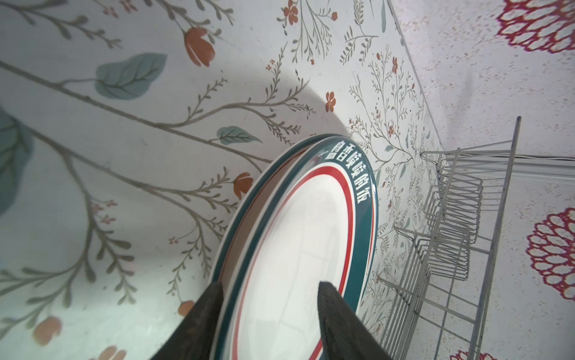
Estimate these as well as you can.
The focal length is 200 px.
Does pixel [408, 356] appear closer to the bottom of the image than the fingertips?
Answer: Yes.
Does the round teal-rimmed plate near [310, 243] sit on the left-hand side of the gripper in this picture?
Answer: no
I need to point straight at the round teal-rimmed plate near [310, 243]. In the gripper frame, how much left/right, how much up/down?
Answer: Go 34 millimetres right and 32 millimetres down.
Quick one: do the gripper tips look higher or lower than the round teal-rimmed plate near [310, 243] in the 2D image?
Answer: In the 2D image, the gripper tips appear lower than the round teal-rimmed plate near [310, 243].
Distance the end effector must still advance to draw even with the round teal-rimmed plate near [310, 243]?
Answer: That'd be 65 millimetres.
